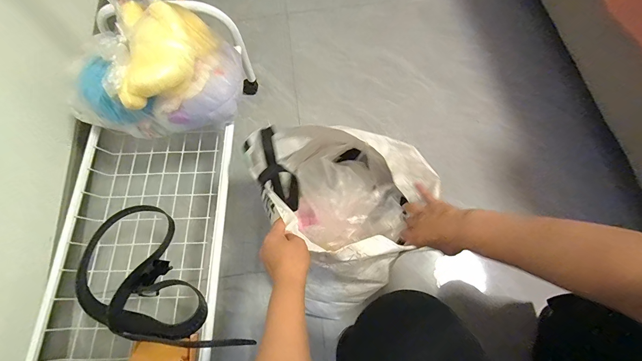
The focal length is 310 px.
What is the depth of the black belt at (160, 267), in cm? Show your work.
Edges: (95, 231), (256, 343)
True span ≈ 33.7 cm
Span in pixels = √((256 - 95)² + (343 - 231)²) = 196 px
Depth = focal length · true span / span in pixels = 310 · 33.7 / 196 = 53.3 cm
